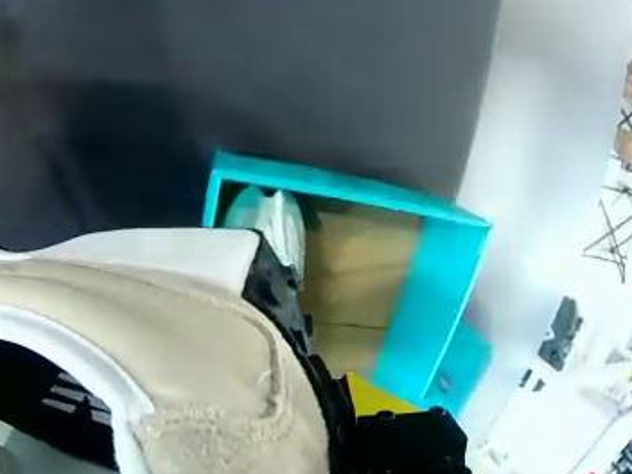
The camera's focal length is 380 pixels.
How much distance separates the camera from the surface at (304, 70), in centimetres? Looks like 42.0 centimetres.
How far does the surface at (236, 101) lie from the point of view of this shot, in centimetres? Close to 41.4 centimetres.
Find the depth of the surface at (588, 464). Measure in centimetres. It's about 76.3 centimetres away.
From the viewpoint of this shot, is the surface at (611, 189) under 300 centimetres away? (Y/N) Y
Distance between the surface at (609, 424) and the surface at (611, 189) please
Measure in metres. Roughly 1.453 metres.
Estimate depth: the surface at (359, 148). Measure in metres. Roughly 0.469 metres from the viewpoint.
